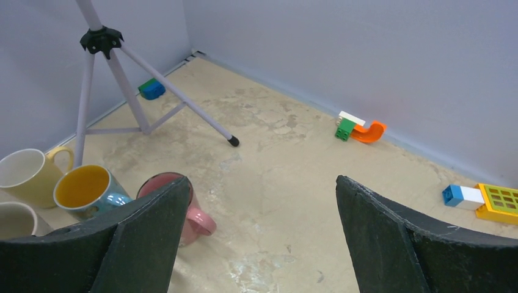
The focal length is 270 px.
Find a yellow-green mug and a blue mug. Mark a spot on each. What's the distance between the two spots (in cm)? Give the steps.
Yellow-green mug: pixel (31, 163), depth ≈ 48.5 cm
Blue mug: pixel (83, 193), depth ≈ 46.8 cm
Gap across the image ≈ 12.1 cm
Depth gap = 48.5 − 46.8 = 1.7 cm
Total distance = √(gap across the image² + depth gap²) = √(12.1² + 1.7²) = 12.2 cm
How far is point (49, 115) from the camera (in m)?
0.62
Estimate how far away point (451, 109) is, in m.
0.54
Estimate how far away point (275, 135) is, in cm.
64.5
